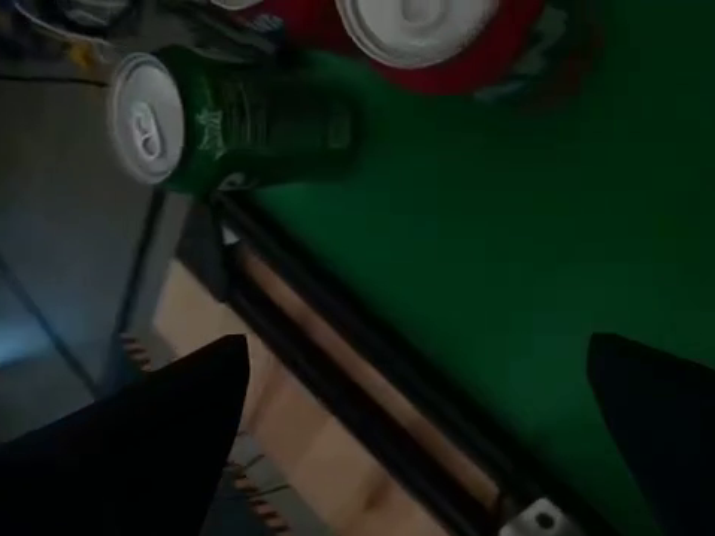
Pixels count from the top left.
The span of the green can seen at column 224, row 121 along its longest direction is 13.4 centimeters.
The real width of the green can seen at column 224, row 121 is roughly 5.7 centimeters.
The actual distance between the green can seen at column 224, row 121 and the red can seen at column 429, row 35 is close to 10.7 centimeters.
